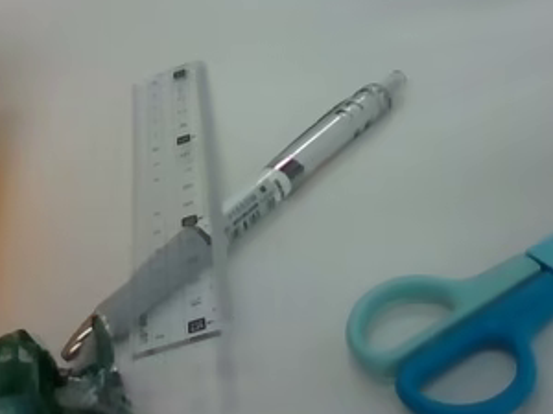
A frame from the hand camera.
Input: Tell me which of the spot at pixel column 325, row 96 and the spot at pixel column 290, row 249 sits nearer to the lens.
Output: the spot at pixel column 290, row 249
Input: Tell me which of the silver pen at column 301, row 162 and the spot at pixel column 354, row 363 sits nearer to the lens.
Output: the spot at pixel column 354, row 363
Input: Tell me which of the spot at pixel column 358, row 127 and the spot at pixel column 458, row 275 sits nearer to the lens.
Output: the spot at pixel column 458, row 275
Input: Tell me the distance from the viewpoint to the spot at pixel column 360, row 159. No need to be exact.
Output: 37 centimeters
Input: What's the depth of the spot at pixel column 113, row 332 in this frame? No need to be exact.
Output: 32 centimeters
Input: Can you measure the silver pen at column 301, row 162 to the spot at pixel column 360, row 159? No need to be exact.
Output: 2 centimeters
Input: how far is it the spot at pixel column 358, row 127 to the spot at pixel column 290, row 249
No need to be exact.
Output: 5 centimeters
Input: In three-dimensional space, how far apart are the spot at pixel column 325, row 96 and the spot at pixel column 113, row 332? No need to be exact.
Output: 12 centimeters
